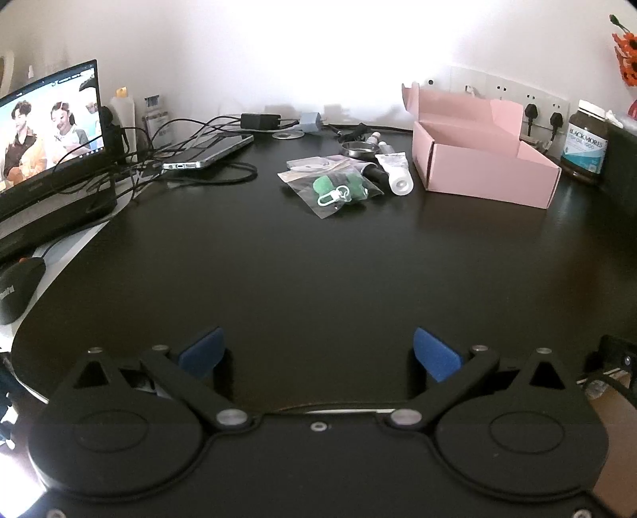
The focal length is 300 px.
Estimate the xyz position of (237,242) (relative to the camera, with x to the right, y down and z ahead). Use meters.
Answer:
(-0.065, -0.014, 0.229)

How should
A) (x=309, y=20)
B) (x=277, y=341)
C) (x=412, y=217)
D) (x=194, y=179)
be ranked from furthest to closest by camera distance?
(x=309, y=20), (x=194, y=179), (x=412, y=217), (x=277, y=341)

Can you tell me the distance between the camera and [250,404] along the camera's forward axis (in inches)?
4.85

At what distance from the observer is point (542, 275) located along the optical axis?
0.193 meters

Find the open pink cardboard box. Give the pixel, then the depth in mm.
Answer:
[483,169], 280 mm

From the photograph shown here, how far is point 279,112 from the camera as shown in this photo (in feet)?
1.899

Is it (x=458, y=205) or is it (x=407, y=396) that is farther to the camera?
(x=458, y=205)

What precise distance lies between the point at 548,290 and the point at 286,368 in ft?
0.652

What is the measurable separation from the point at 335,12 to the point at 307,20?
0.058 m

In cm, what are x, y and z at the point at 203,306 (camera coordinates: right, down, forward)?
(-7.1, 2.8, 17.3)

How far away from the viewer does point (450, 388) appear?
0.064 metres

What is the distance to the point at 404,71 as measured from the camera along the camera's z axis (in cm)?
50.3

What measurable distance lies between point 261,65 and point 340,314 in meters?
0.575

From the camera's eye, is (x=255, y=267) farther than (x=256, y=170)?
No

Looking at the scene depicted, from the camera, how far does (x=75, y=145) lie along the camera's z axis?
0.394m

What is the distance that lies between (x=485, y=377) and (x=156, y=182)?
405mm

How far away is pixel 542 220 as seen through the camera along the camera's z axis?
0.874ft

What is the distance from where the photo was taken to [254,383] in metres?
0.133

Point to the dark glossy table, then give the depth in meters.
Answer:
(318, 259), 0.211 meters
